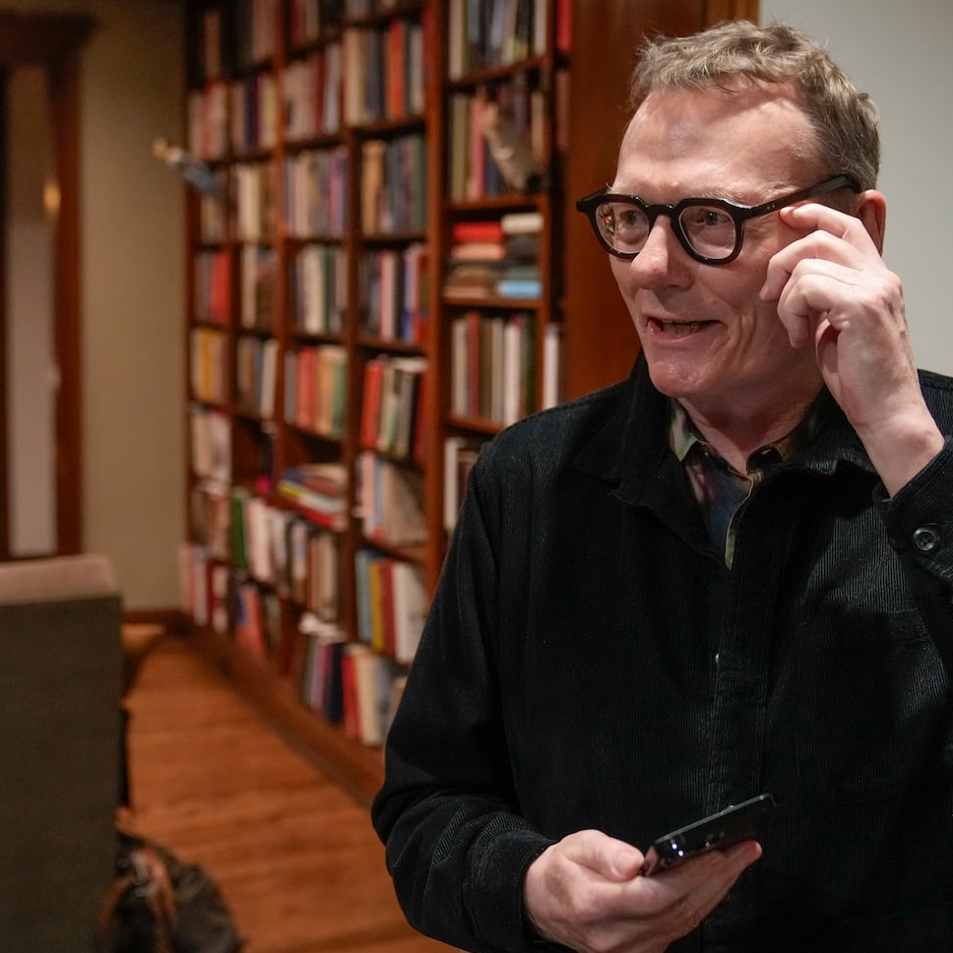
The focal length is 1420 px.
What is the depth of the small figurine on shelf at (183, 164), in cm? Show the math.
Opposite edges: (153, 141), (221, 193)
Real span ≈ 33.1 cm
Span in pixels = sqrt((221 - 153)^2 + (193 - 141)^2) = 86 px
Distance from the camera = focal length * real span / span in pixels = 1420 * 33.1 / 86 = 546.5 cm
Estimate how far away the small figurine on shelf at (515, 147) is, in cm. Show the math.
Opposite edges: (488, 102), (530, 192)
Real span ≈ 23.2 cm
Span in pixels = sqrt((530 - 488)^2 + (192 - 102)^2) = 99 px
Distance from the camera = focal length * real span / span in pixels = 1420 * 23.2 / 99 = 332.8 cm
